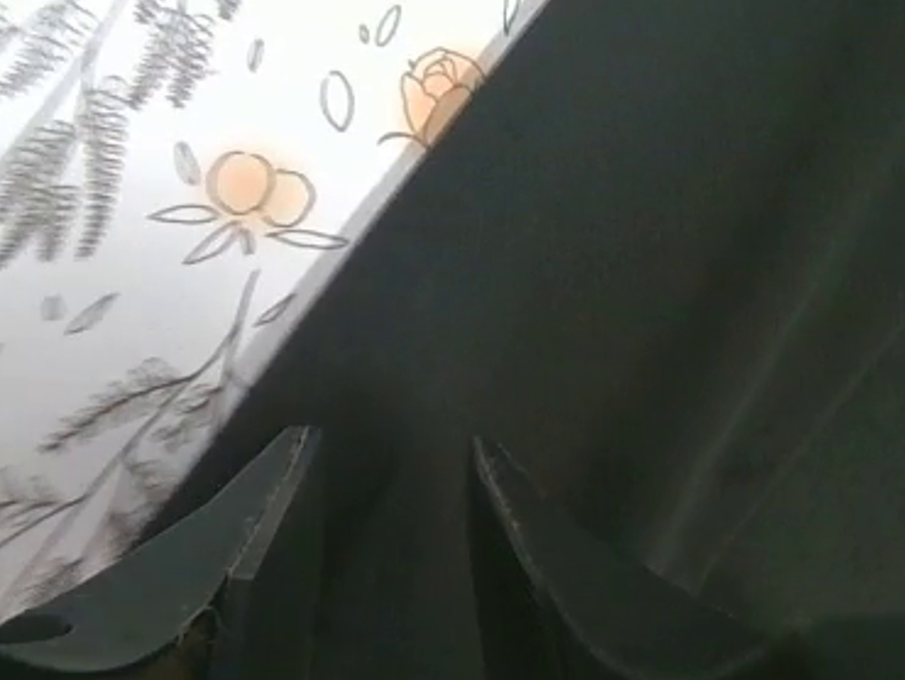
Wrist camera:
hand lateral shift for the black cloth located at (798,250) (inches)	right: 3.1
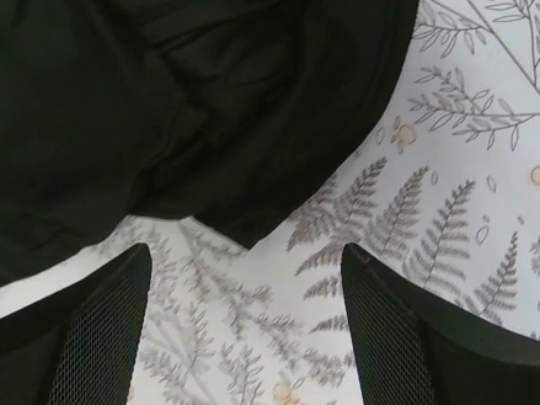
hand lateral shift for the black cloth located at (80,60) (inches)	left: 2.6
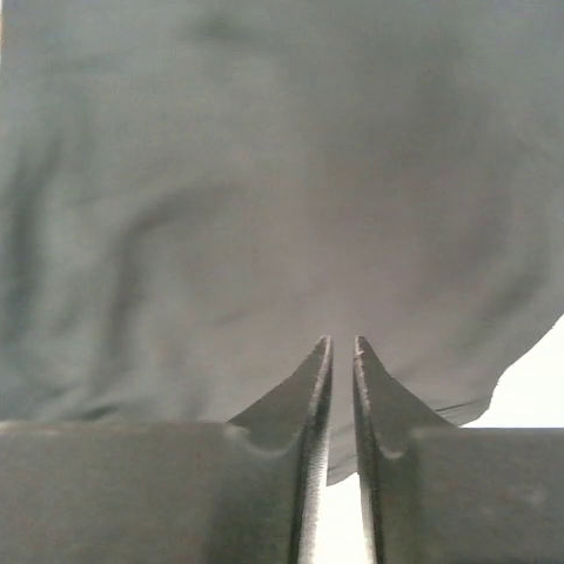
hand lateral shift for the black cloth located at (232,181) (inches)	left: 2.4
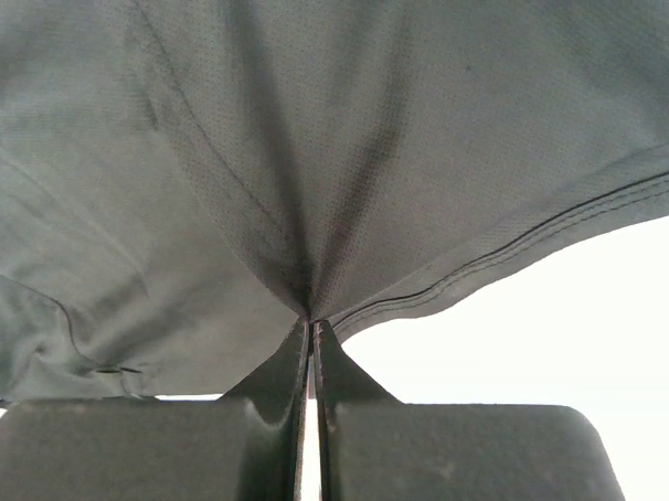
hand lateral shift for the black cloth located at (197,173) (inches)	left: 1.8
